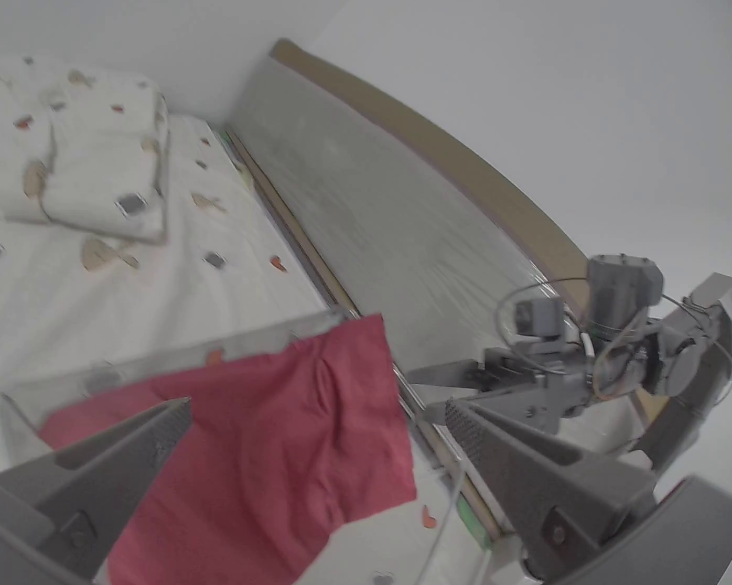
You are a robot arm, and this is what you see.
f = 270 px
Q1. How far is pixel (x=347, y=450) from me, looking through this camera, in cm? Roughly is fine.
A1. 26

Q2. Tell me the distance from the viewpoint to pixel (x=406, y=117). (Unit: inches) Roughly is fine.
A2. 24

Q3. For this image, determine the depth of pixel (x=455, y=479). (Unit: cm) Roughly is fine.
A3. 45

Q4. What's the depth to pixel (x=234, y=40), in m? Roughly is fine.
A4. 0.60

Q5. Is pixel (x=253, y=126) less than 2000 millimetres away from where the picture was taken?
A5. Yes.

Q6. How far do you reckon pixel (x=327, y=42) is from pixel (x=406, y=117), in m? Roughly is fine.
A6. 0.56

